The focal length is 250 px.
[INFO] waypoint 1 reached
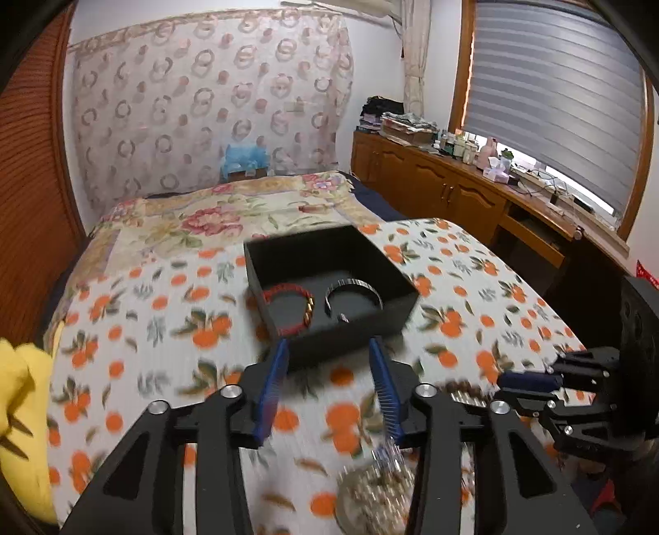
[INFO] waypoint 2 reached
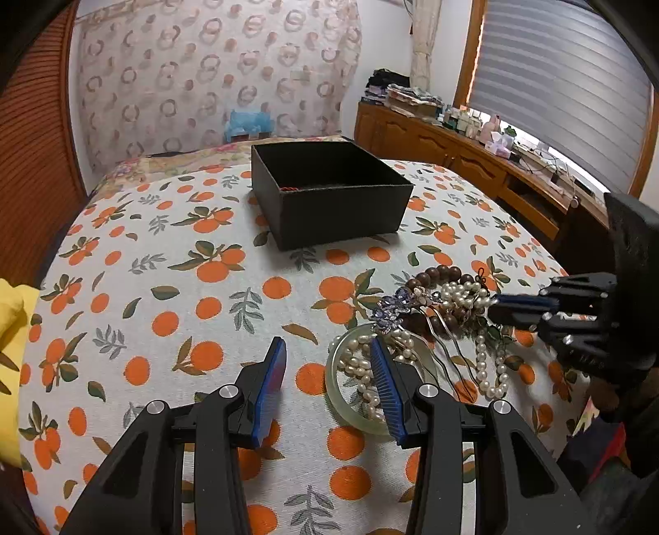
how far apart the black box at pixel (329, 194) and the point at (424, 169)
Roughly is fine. 0.33 metres
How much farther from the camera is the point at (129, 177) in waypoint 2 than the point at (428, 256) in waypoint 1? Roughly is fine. 0.48 metres
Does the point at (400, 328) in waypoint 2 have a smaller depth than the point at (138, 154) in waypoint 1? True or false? true
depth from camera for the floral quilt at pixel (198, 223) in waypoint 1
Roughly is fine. 0.95 metres
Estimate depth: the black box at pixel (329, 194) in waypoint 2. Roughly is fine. 0.19 metres
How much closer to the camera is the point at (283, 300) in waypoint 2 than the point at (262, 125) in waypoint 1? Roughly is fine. 1.51 metres
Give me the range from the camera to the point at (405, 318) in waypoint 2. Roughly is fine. 0.17 metres
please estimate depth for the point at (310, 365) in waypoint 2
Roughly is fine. 0.15 metres
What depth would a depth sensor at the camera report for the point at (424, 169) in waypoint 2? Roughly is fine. 0.42 metres
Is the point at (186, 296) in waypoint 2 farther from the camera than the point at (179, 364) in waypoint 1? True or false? false
